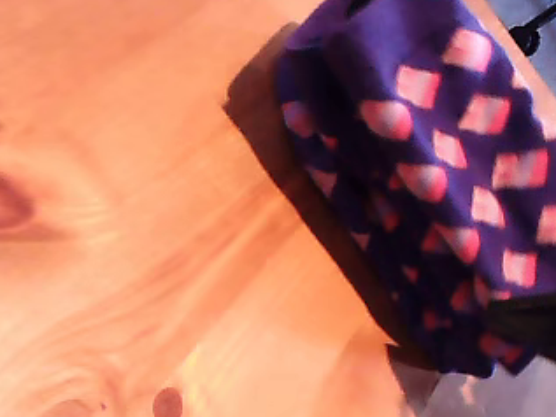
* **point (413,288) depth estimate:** 336mm
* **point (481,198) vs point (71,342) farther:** Point (481,198)
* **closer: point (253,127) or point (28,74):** Point (28,74)
